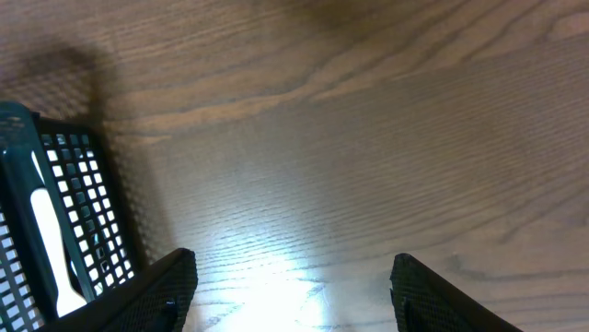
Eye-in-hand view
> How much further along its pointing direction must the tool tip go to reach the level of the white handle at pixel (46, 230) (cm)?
16.6
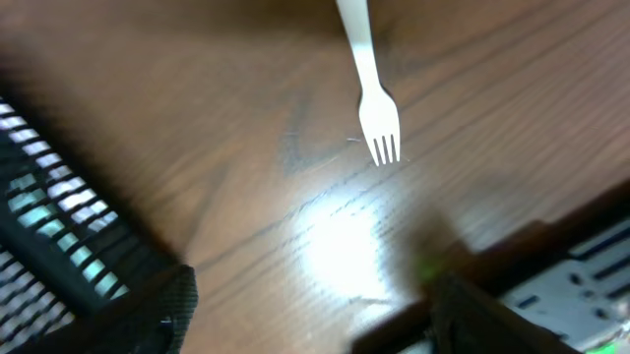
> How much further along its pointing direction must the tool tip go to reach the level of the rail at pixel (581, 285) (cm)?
9.0
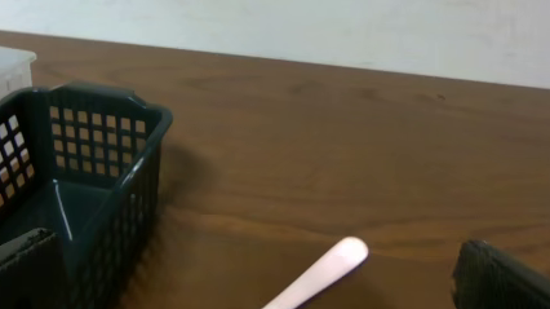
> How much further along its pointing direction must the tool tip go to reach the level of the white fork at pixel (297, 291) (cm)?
13.5
